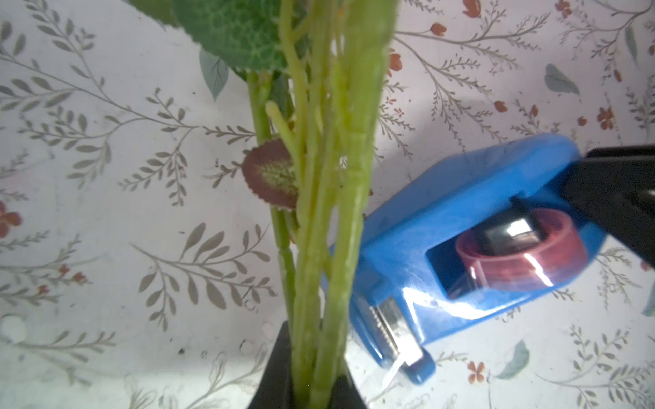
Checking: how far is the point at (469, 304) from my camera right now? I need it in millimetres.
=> 85 mm
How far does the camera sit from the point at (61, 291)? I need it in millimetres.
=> 93 mm
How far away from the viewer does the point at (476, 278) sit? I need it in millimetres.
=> 85 mm
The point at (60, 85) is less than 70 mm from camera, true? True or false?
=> false
